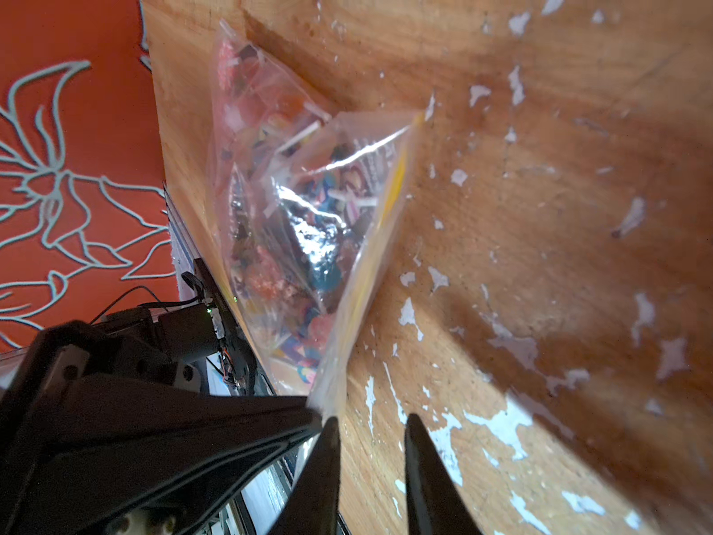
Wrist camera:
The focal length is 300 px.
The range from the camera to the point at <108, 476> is 97 mm.
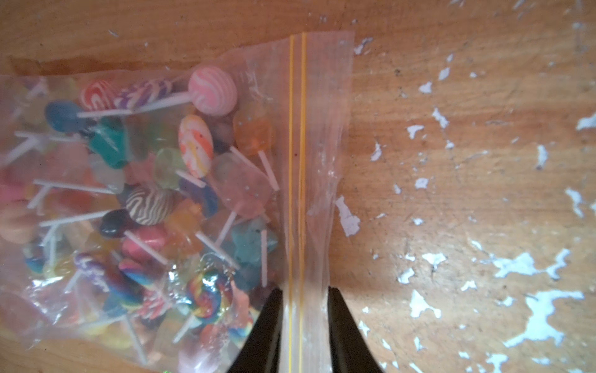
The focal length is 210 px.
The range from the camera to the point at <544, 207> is 88 mm.
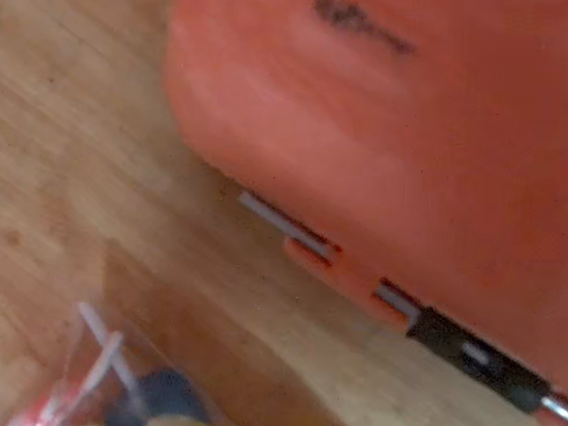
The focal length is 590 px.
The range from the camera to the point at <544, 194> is 85 mm.
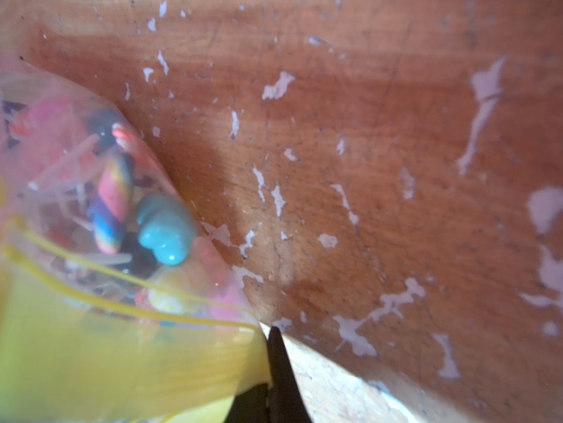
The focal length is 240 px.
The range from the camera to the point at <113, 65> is 108 mm.
